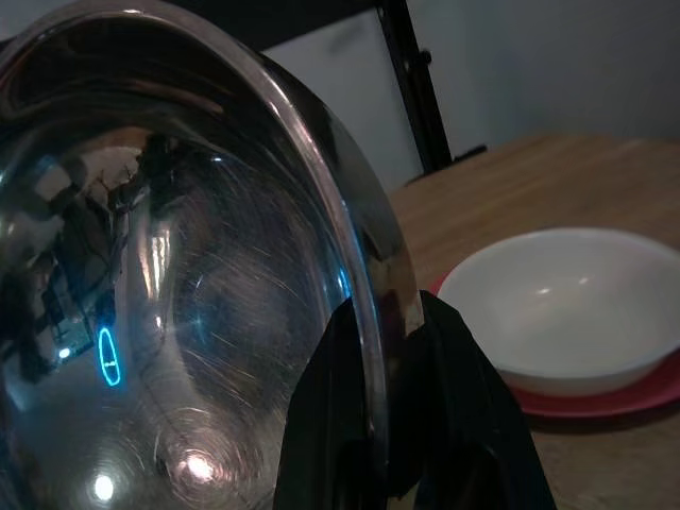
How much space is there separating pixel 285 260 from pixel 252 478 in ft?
0.221

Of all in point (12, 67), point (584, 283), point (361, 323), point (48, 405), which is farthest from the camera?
point (584, 283)

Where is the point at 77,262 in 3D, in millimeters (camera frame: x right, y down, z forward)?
(-93, 4, 151)

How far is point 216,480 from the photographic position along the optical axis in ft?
0.439

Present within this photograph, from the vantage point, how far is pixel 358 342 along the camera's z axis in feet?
0.247

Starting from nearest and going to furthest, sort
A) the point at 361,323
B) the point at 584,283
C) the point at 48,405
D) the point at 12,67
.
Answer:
the point at 361,323, the point at 12,67, the point at 48,405, the point at 584,283

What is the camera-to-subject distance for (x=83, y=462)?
14.9 centimetres

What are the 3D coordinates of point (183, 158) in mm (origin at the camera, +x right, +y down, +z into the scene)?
(-48, -29, 132)

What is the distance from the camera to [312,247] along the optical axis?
0.112m

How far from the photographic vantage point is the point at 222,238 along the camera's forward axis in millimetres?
131

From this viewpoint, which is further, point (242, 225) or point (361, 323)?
point (242, 225)

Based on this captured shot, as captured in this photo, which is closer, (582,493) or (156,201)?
(156,201)

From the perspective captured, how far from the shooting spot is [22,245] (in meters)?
0.150

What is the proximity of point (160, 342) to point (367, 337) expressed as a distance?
10.4 centimetres

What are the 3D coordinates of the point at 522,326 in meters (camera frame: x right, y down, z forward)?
(0.128, 0.053, 0.299)

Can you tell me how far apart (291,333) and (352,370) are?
5.2cm

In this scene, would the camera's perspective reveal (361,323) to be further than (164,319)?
No

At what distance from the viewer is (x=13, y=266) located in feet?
0.494

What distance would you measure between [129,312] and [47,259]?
0.036m

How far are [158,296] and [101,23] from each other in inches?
3.34

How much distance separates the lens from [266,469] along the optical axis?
126 millimetres

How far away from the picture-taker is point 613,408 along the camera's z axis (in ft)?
0.749

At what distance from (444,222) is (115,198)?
45.0 cm
